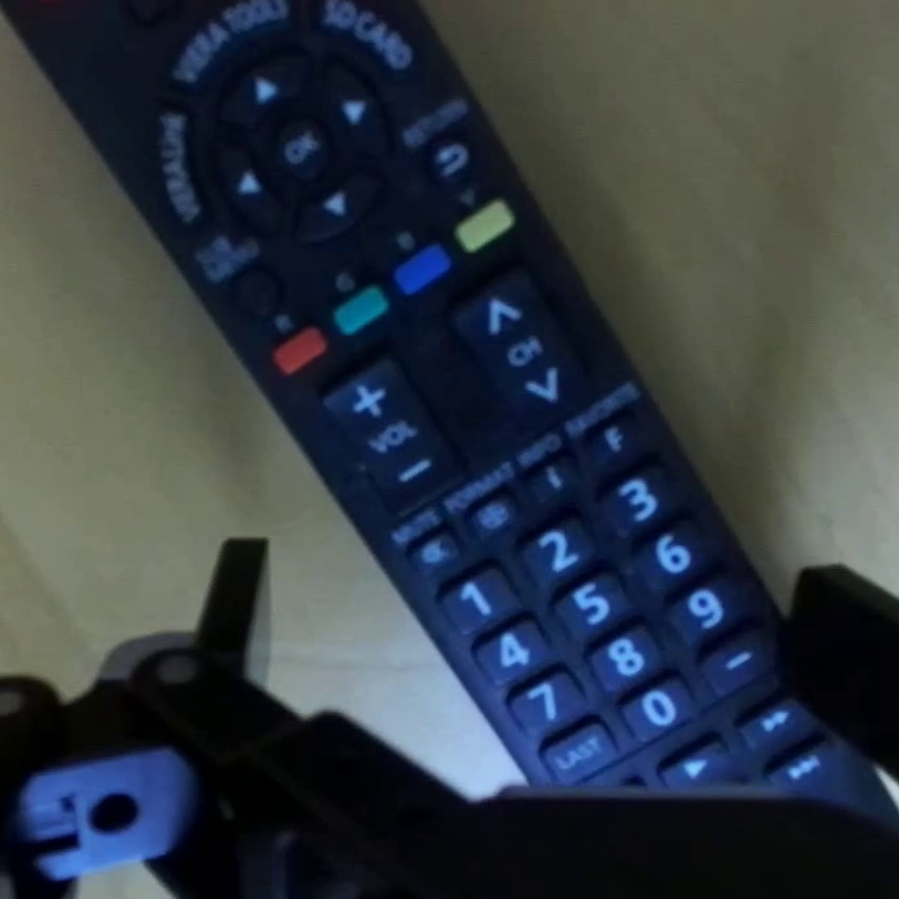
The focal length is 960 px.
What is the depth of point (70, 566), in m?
0.18
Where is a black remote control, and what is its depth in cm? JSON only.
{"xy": [278, 113], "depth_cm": 13.6}
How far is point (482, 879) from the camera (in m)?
0.07
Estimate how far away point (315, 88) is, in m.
0.14
